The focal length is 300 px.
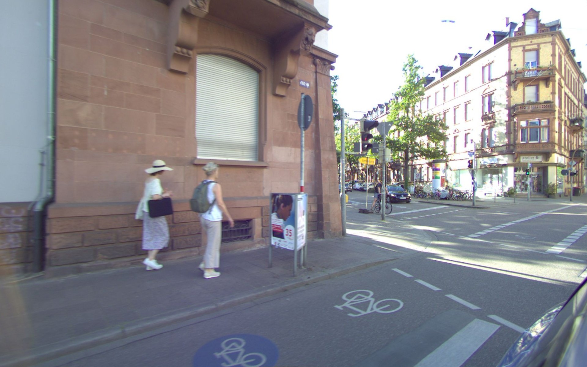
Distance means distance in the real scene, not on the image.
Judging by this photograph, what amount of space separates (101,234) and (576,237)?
37.4ft

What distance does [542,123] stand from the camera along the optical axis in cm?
3039

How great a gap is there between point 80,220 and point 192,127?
2.42 m

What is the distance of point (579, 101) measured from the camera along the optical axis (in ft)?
133

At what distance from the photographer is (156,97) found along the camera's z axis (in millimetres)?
5519

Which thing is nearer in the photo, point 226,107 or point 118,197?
point 118,197

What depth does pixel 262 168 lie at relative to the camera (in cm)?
699

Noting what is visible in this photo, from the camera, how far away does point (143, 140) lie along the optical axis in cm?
536

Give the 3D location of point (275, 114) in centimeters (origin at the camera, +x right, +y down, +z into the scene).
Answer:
(-33, -150, 727)

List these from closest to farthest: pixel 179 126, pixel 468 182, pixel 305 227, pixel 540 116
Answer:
pixel 179 126, pixel 305 227, pixel 540 116, pixel 468 182

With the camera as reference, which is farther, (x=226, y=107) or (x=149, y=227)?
(x=226, y=107)

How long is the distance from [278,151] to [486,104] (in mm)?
37903

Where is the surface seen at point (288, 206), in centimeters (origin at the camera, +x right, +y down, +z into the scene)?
(-3, 41, 495)

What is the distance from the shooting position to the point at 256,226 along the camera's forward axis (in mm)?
6800

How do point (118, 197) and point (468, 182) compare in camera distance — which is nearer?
point (118, 197)

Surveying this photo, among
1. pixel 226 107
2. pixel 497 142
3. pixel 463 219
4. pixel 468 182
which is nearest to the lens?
pixel 226 107

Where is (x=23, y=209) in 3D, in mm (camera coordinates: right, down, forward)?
(-4084, 439, 4669)

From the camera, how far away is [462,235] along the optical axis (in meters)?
8.86

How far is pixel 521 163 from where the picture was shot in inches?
1252

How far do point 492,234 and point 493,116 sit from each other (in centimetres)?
3192

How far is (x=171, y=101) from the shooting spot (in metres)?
5.67

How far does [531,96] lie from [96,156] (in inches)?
1568

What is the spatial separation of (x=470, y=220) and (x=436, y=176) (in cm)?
2452
